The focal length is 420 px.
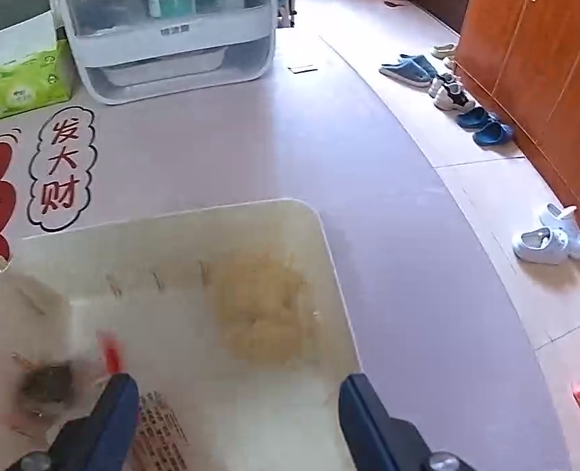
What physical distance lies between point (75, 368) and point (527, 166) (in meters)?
1.881

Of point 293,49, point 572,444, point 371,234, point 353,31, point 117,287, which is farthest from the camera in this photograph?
point 353,31

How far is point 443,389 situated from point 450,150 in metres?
1.509

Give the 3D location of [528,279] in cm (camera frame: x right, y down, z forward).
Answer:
(83.3, 13.2, 126.7)

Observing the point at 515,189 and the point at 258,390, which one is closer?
the point at 258,390

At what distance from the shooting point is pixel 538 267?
1.304m

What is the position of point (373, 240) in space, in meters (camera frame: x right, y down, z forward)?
(0.078, 0.004, 0.383)

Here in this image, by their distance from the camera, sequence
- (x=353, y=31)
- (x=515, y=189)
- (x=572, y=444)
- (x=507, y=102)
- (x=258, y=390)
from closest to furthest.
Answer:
(x=258, y=390)
(x=572, y=444)
(x=515, y=189)
(x=507, y=102)
(x=353, y=31)

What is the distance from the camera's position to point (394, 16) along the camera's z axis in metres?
2.473

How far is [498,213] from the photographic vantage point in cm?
143.4

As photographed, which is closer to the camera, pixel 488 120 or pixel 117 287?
pixel 117 287

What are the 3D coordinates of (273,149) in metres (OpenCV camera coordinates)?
(-0.017, -0.094, 0.449)

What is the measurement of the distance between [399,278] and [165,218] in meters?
0.208

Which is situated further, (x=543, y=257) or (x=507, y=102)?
(x=507, y=102)

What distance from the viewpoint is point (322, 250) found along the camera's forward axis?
27.2 cm

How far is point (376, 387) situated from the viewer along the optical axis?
0.980 feet

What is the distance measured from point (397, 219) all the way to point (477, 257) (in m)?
0.090

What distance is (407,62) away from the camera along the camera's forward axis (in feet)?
6.241

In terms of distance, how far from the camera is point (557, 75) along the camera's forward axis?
1345mm

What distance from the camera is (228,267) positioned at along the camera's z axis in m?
0.322

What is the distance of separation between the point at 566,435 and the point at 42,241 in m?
1.368

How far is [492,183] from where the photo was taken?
153.3cm

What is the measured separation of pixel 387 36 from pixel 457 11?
2.163 feet
